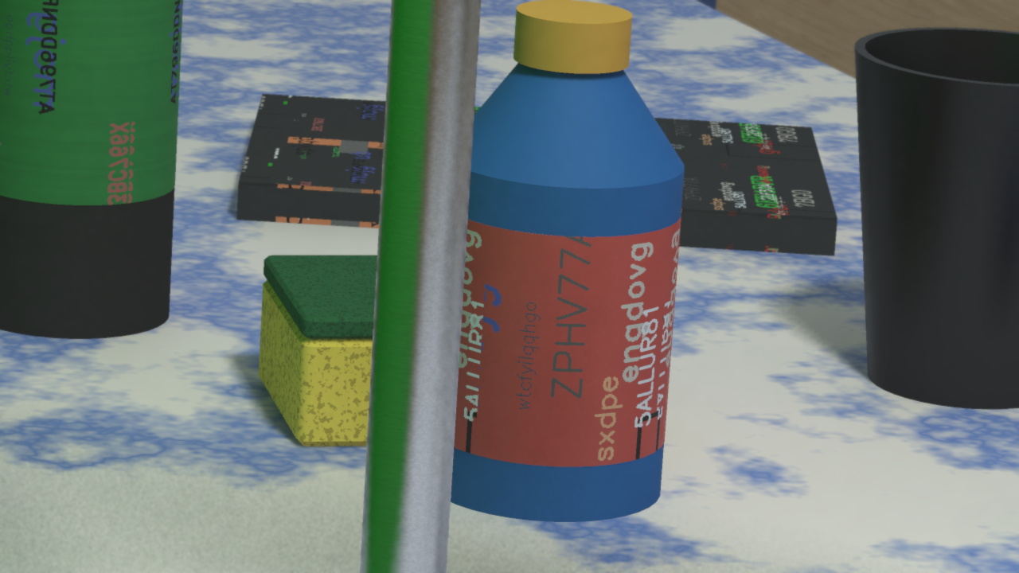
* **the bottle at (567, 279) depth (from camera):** 1.11 metres
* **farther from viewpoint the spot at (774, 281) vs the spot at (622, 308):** the spot at (774, 281)
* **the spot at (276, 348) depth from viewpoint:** 1.20 metres
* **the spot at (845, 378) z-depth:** 1.27 metres
